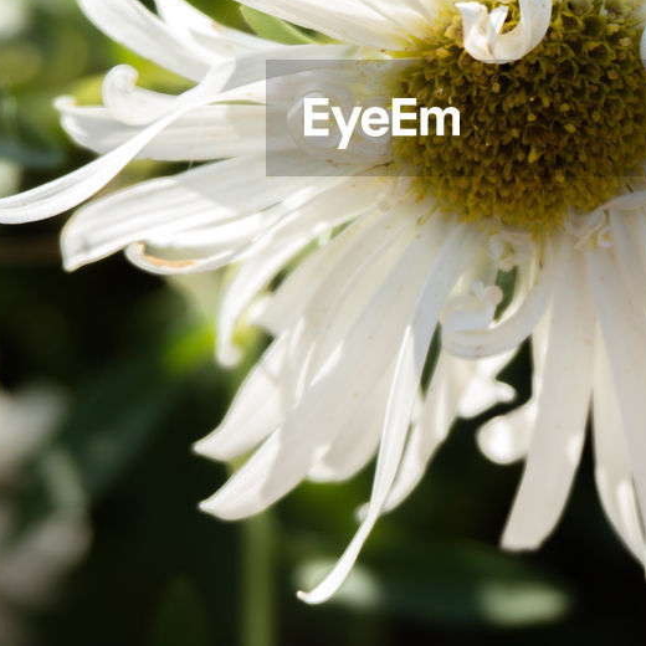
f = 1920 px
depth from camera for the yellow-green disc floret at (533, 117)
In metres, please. 0.158 metres
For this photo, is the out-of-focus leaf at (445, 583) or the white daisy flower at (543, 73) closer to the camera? The white daisy flower
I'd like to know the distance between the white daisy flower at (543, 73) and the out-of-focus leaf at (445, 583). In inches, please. 3.0 inches
